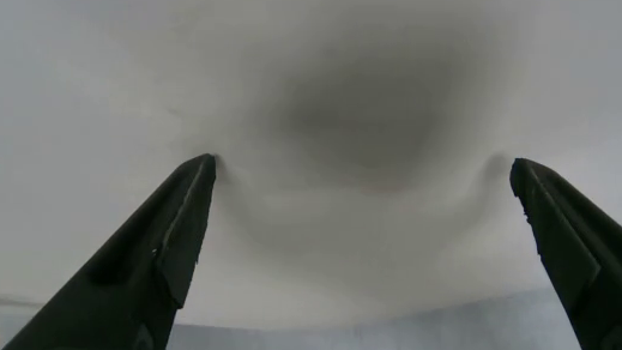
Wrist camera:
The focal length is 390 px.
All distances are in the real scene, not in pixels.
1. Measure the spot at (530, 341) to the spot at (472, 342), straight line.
8.6 cm
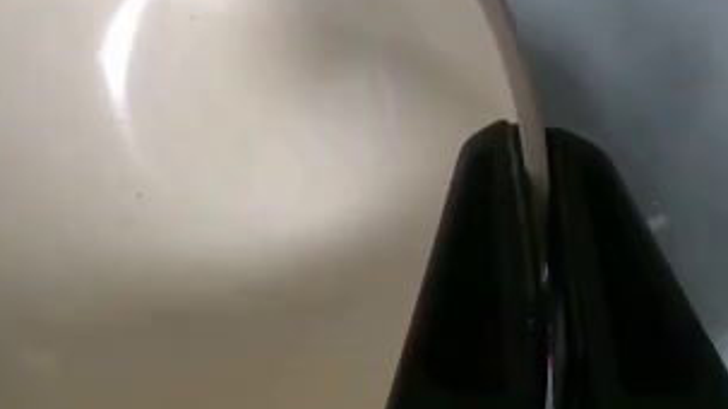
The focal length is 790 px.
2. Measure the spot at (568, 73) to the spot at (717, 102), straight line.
12.3 cm
